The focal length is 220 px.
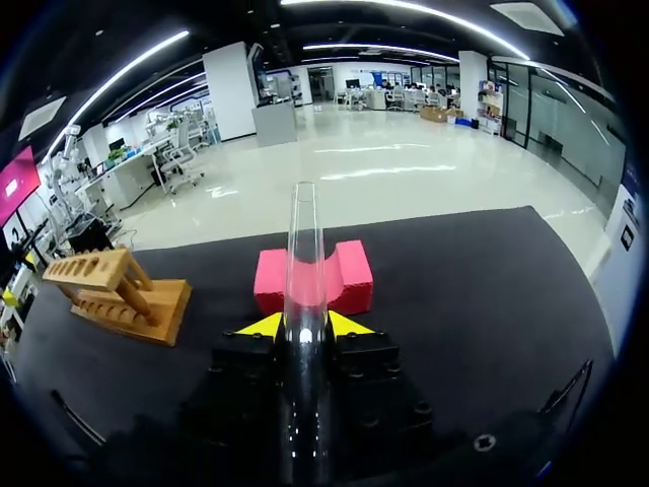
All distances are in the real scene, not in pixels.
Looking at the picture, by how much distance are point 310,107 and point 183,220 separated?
4.861 m

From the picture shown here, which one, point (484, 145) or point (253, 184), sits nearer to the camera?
point (253, 184)

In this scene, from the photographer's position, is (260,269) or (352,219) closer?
(260,269)

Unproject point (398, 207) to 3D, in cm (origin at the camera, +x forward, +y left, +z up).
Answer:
(167.9, -72.3, 23.9)

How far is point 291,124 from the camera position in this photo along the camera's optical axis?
3.260 meters

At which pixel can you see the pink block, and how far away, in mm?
(350, 279), 136 mm

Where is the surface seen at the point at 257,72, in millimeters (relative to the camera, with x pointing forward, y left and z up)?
(3919, 1300, 3927)

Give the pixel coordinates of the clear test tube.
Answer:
(305, 255)

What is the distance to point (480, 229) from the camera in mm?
206

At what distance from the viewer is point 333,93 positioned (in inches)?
205.62

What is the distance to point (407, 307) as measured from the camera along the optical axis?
0.151 meters

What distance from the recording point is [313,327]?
10.4cm

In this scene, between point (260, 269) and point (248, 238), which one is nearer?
point (260, 269)

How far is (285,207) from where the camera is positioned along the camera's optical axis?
1852 millimetres

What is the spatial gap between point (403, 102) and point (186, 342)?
22.041 feet

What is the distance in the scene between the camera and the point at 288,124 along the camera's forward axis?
3.250 m

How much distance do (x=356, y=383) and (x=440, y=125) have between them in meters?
5.636

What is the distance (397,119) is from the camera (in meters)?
4.286

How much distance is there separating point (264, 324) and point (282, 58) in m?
6.634
